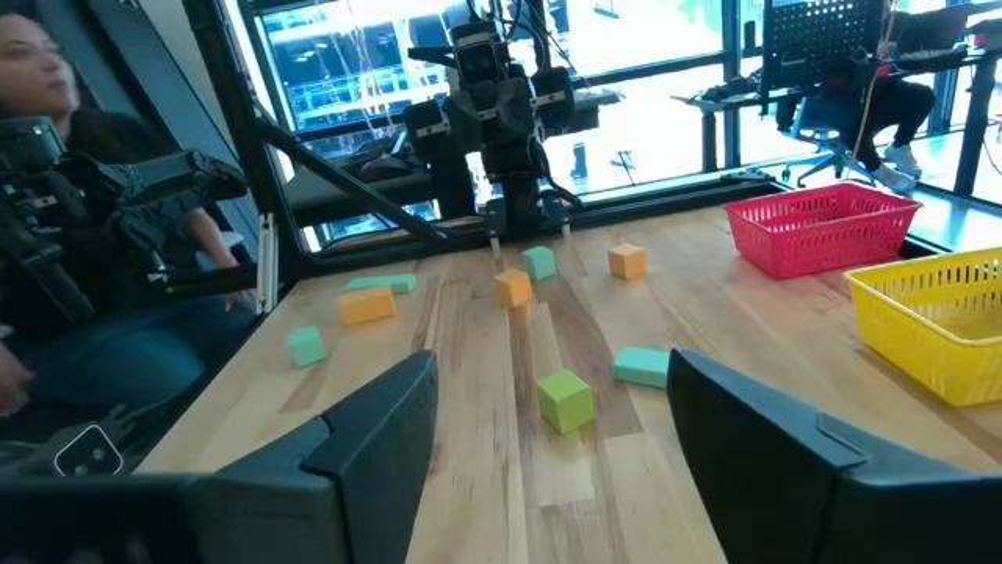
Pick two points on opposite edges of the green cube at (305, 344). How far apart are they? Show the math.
Actual size ≈ 3.9 cm
Edges: (300, 329), (312, 364)
Size in the image = √((312 - 300)² + (364 - 329)²) = 37 px
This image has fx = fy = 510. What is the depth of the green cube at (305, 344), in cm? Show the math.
Distance from the camera = focal length × actual size / size in the image = 510 × 3.9 / 37 = 53.8 cm
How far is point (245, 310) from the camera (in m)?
0.787
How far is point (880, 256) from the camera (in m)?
0.514
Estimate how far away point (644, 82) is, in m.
3.356
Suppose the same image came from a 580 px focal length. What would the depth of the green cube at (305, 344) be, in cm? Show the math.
Distance from the camera = focal length × actual size / size in the image = 580 × 3.9 / 37 = 61.1 cm
